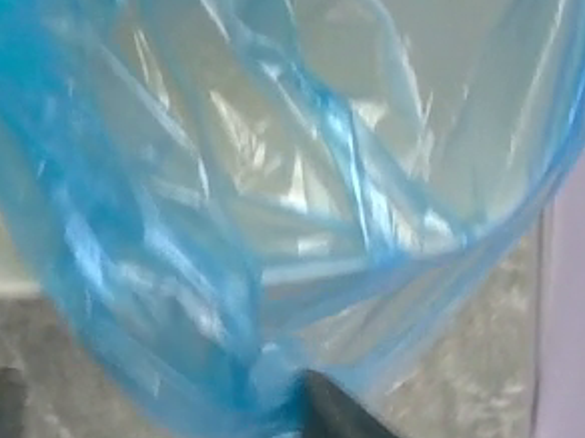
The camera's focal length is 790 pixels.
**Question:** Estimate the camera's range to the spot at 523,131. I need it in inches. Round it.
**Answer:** 8 inches

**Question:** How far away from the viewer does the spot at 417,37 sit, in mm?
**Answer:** 206 millimeters

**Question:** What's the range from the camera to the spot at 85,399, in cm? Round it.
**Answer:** 41 centimeters

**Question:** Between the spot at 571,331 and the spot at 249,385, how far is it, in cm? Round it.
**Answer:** 57 centimeters

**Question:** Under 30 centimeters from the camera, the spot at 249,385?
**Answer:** yes

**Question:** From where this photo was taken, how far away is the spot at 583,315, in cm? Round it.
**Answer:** 65 centimeters

